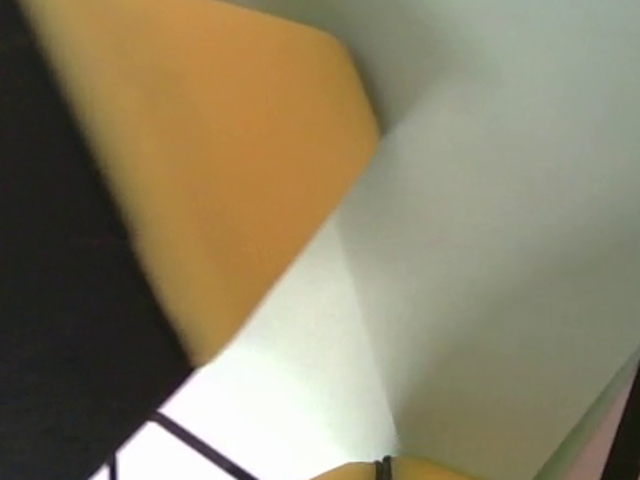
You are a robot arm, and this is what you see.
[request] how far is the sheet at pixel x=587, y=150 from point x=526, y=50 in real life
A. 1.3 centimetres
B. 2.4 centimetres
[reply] A. 1.3 centimetres
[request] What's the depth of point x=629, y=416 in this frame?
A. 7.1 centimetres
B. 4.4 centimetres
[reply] A. 7.1 centimetres
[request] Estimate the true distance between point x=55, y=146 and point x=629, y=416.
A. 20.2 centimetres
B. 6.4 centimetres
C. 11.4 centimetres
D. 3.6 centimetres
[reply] B. 6.4 centimetres
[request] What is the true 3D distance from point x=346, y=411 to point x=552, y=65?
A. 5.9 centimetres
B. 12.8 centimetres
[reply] A. 5.9 centimetres
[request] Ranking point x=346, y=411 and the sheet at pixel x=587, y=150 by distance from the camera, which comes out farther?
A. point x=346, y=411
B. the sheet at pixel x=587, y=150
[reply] A. point x=346, y=411
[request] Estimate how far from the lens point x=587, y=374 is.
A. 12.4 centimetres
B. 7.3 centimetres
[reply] B. 7.3 centimetres
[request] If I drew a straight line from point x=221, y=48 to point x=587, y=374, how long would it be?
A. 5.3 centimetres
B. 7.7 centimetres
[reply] A. 5.3 centimetres
